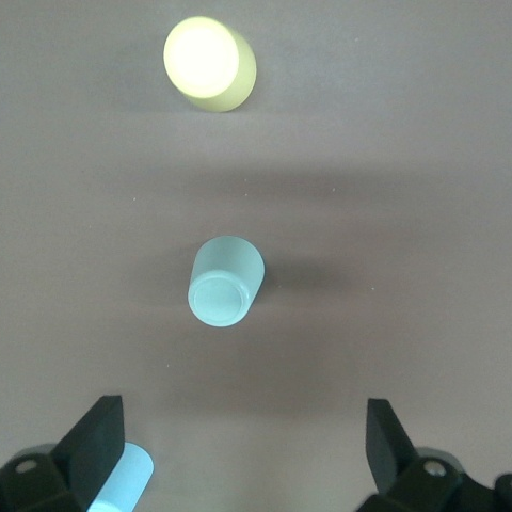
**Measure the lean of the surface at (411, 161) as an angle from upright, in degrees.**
90

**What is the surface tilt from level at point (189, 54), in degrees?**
5

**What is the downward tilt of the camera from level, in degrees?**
71

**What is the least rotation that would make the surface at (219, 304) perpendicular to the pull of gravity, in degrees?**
1

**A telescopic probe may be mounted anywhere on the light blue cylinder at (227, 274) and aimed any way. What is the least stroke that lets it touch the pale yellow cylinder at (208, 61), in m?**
0.121

